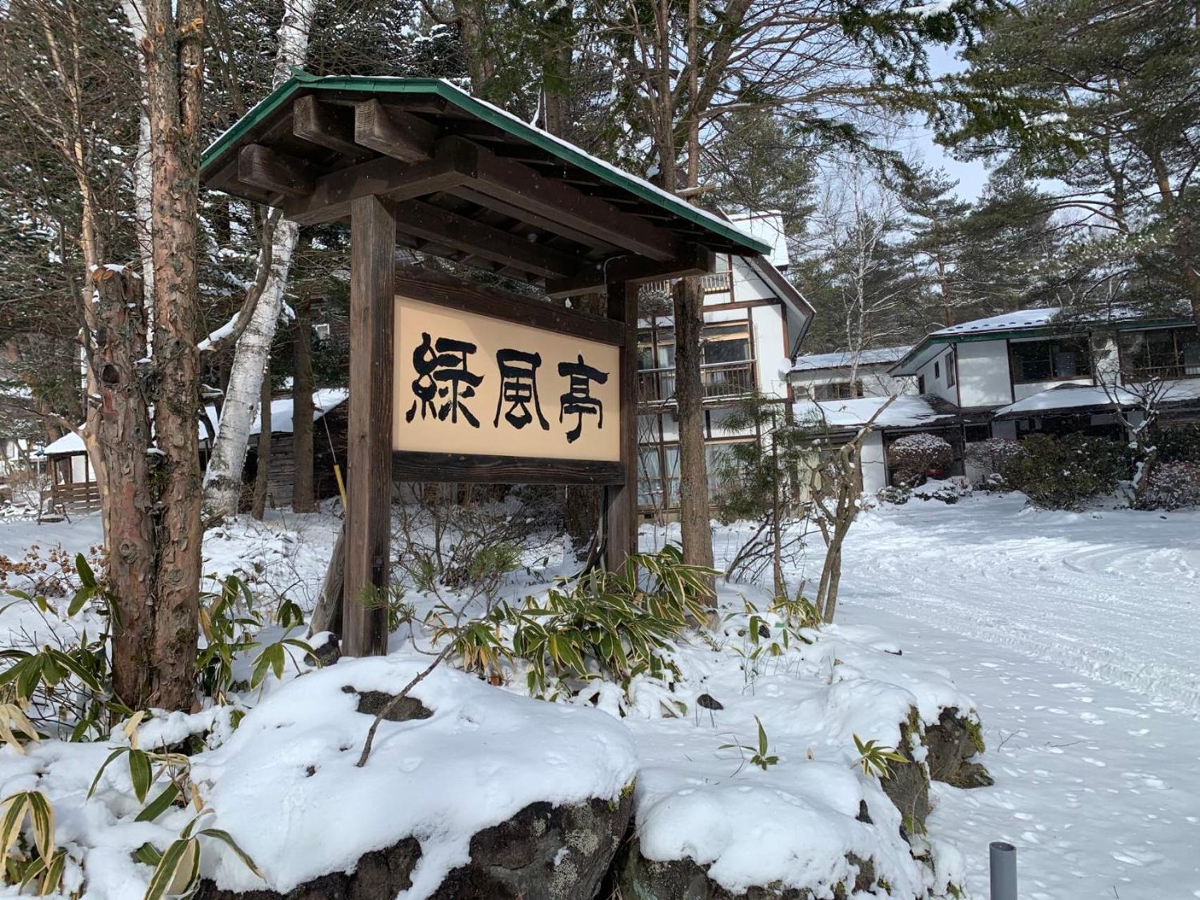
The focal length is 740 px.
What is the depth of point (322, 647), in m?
3.811
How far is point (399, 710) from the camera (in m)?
2.707
